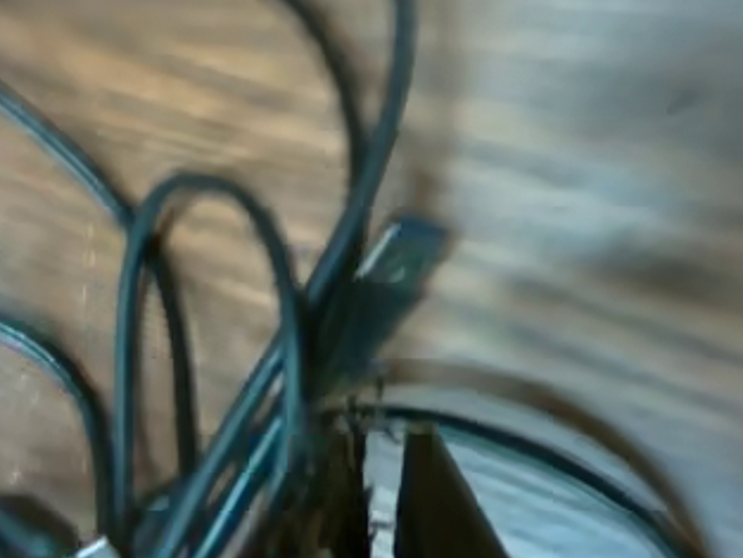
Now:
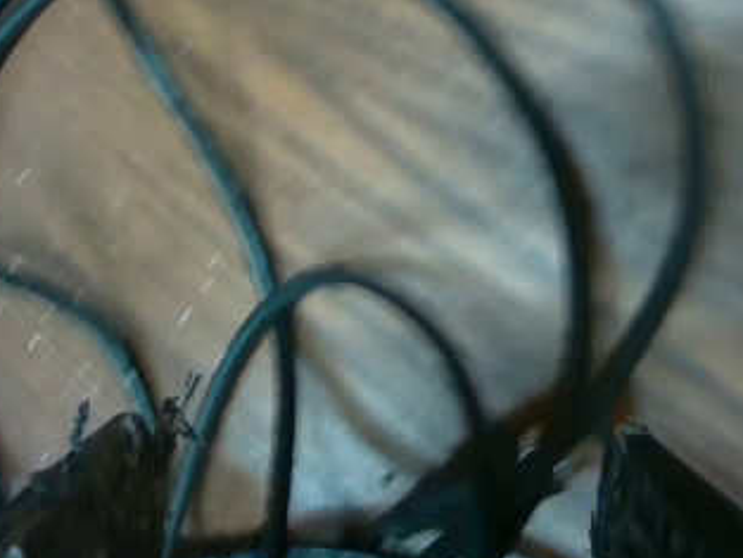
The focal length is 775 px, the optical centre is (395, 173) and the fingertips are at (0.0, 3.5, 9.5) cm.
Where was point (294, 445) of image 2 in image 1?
[189, 356]
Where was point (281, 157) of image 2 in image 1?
[111, 119]
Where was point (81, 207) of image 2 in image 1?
out of view
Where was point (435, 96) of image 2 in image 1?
[210, 12]
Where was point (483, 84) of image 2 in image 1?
out of view
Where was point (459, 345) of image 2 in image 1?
[267, 207]
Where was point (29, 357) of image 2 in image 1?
out of view
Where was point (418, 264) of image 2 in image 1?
[243, 160]
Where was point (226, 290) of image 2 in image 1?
[106, 254]
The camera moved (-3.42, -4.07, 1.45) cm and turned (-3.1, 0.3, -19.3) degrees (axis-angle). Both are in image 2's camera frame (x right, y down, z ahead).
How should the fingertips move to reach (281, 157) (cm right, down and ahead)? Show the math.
Same point in image 1: (111, 119)
Lens distortion: small
With the camera's turn undone = (111, 119) rotated by (3.1, -0.3, 19.3) degrees = (145, -15)
Shift in y = -15 − 157 = -172 px
Pixels from centre = -15 − 173 = -188 px
Depth = (focal length × move down − pixels from centre × move ahead) / shift = (775 × (-4.07) − (-188) × 1.45) / (-172) = (-3154.25 − (-272.6)) / (-172) = -2881.65 / (-172) = 16.8 cm
Right of the camera = (x − centre x) × depth / focal length = (281 − 395) × 16.8 / 775 = -2.5 cm
Down from the camera = (y − centre y) × depth / focal length = (157 − 173) × 16.8 / 775 = -0.3 cm
Offset = (right, down, depth) − fingertips = (-2.5, -0.3, 16.8) − (0.0, 3.5, 9.5) = (-2.5, -3.8, 7.3) cm
If I closed now, would that point be between the fingertips? no
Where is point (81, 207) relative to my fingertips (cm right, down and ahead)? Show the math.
Same point in image 1: out of view, so can't triangulate
Depth by eye ≈ 18.7 cm
Right of the camera = (x − centre x) × depth / focal length = (81 − 395) × 18.7 / 775 = -7.6 cm
Down from the camera = (y − centre y) × depth / focal length = (207 − 173) × 18.7 / 775 = 0.8 cm
Offset = (right, down, depth) − fingertips = (-7.6, 0.8, 18.7) − (0.0, 3.5, 9.5) = (-7.6, -2.7, 9.2) cm
If I closed now, would that point be between the fingertips? no
